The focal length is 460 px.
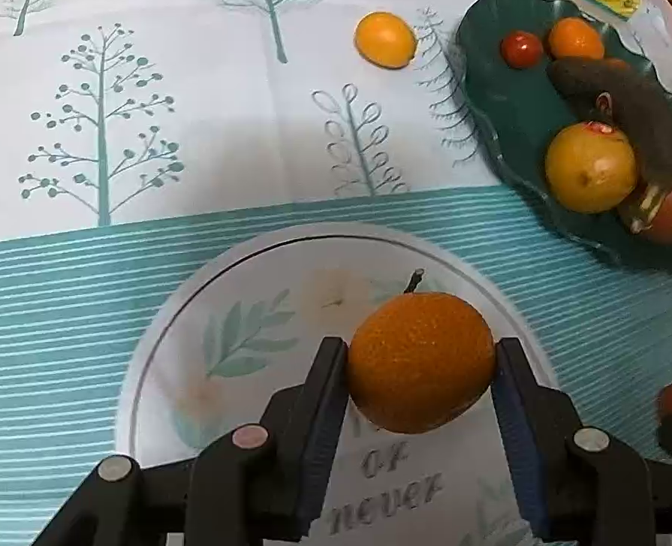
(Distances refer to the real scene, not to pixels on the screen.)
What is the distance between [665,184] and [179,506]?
24.3cm

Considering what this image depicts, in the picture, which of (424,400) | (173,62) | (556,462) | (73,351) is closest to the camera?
(556,462)

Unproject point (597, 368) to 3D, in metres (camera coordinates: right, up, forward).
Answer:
(0.141, -0.055, 0.221)

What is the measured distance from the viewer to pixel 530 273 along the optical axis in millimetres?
230

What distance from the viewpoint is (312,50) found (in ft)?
0.803

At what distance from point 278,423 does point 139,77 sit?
203mm

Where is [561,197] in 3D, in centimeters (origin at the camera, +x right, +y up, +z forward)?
(12.3, 4.1, 22.9)

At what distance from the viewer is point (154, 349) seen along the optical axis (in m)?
0.175

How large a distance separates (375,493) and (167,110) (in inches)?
7.85

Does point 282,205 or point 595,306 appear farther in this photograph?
point 595,306

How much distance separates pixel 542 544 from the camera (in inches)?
7.10

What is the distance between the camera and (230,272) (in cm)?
19.3

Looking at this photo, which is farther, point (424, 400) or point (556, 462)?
point (424, 400)

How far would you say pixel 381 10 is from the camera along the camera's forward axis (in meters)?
0.272

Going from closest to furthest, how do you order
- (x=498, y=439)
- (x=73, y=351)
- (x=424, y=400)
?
1. (x=424, y=400)
2. (x=73, y=351)
3. (x=498, y=439)

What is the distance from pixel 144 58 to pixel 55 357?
156mm

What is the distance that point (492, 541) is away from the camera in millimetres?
177

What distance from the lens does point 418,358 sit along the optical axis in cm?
9.8

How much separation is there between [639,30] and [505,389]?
20.01 inches

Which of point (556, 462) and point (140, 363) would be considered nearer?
point (556, 462)

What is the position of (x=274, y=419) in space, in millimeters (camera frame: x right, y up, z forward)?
(-13, -28, 86)

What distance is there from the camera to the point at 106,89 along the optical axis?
0.204m

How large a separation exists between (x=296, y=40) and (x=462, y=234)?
14.7 centimetres
